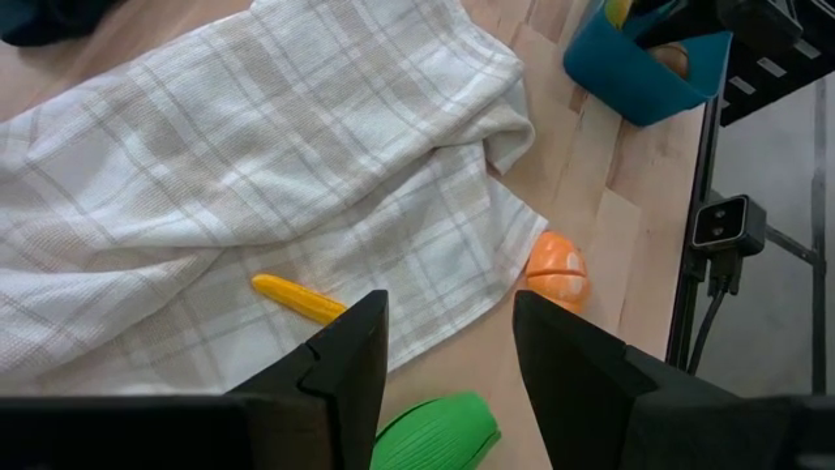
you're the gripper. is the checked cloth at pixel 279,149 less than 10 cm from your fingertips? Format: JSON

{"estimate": false}

